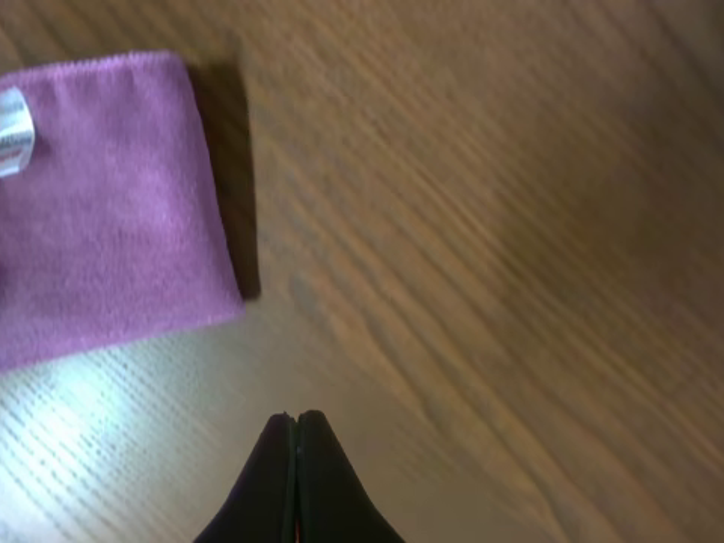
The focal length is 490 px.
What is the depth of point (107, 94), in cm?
19.1
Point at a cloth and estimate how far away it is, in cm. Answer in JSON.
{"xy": [61, 258], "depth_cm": 21.3}
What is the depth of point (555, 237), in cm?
23.6
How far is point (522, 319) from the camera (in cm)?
24.1
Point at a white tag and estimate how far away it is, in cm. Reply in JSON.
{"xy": [0, 112], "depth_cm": 18.8}
